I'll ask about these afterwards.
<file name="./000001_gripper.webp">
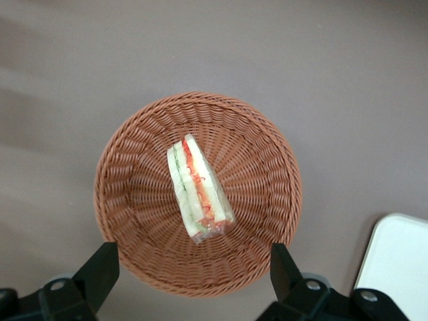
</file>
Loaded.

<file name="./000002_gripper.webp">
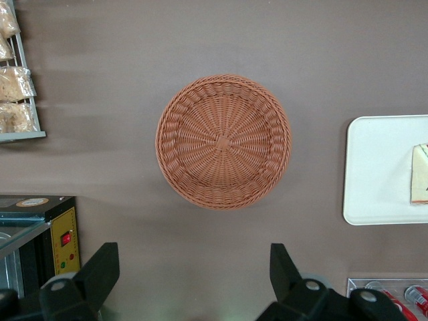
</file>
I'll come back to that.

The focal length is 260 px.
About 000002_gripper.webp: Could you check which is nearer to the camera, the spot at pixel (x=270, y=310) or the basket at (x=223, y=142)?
spot at pixel (x=270, y=310)
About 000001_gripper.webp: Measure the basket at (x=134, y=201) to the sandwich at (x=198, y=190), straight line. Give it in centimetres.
14.5
